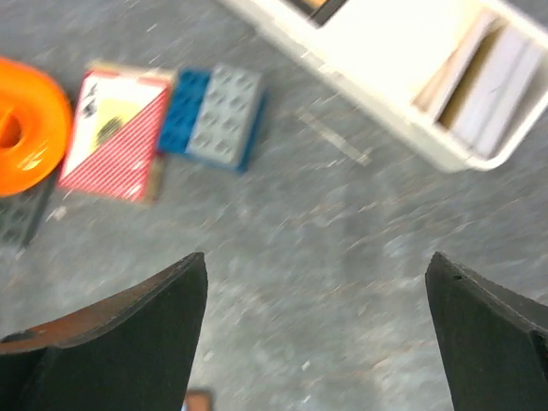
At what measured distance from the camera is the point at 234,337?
30.3 cm

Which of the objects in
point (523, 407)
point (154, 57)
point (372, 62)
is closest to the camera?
point (523, 407)

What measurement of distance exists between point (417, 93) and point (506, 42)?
0.071m

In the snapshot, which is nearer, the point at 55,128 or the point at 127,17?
the point at 55,128

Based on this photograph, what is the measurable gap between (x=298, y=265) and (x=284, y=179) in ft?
0.216

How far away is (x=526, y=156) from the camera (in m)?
0.291

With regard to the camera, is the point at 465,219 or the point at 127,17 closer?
the point at 465,219

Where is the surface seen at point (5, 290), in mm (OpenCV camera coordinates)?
(-203, 65, 331)

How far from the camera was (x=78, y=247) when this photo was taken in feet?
1.075

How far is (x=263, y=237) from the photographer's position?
1.016ft

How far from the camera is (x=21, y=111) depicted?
1.039ft

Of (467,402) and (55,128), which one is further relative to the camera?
(55,128)

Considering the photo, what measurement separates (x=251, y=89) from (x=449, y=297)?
0.687 ft

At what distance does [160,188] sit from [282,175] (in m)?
0.095

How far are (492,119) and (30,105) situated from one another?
323mm

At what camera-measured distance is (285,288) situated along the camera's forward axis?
303 millimetres

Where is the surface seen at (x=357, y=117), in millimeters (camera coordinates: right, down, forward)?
(66, -68, 312)

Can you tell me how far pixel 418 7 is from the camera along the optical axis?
0.308 meters

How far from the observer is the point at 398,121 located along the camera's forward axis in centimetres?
27.8

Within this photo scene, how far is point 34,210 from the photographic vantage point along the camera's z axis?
0.329 meters

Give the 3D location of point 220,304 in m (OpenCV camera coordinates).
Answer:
(-0.039, 0.074, 0.308)

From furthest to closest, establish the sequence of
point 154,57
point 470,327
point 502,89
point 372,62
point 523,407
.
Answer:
point 154,57 > point 372,62 > point 502,89 > point 470,327 > point 523,407

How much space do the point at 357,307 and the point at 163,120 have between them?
19.9cm
